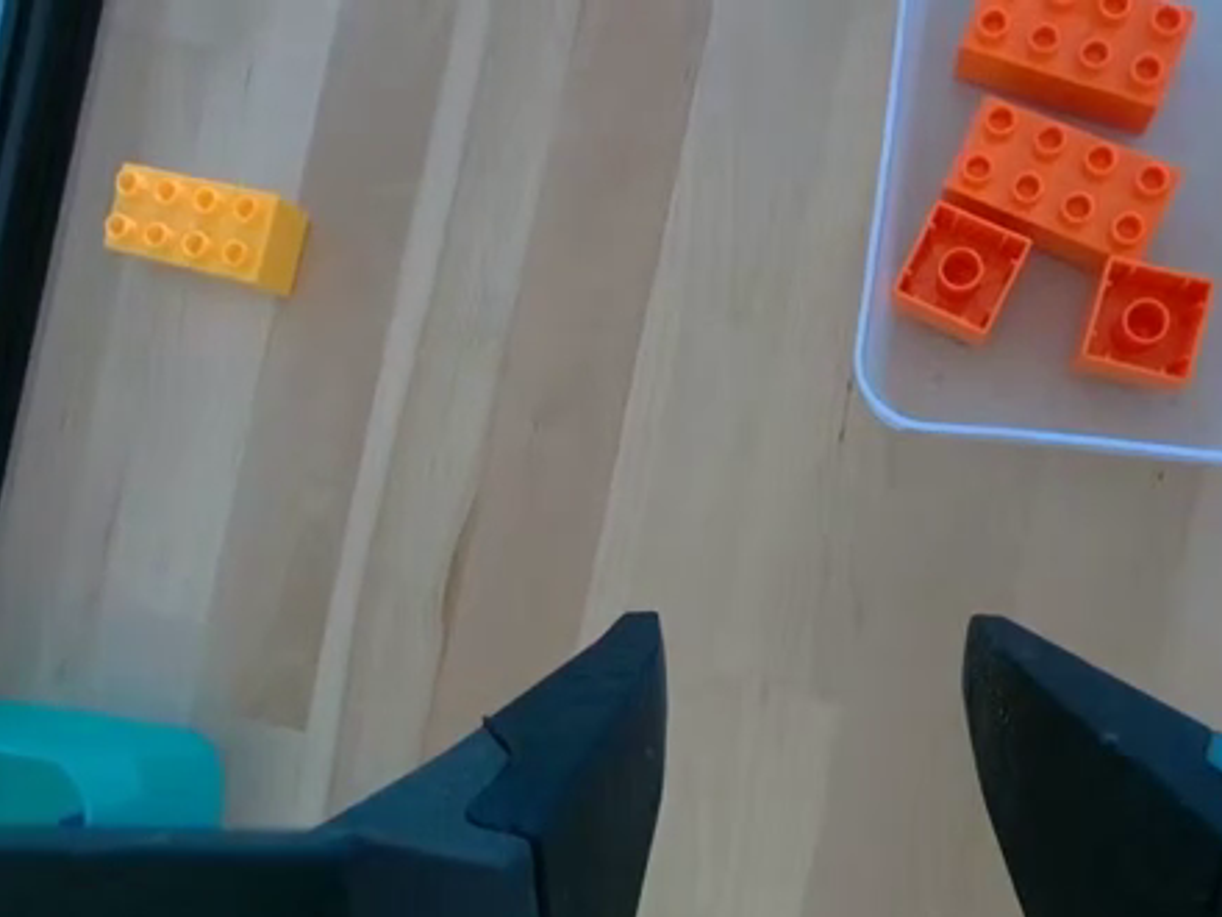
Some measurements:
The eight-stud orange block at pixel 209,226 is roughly 3.0 centimetres across.
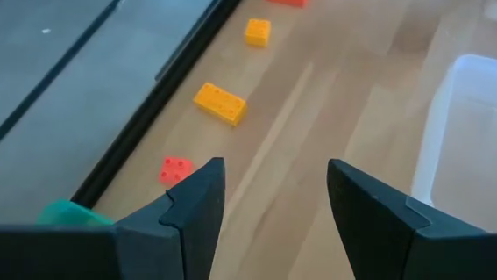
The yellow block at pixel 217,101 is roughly 3.4 centimetres across.
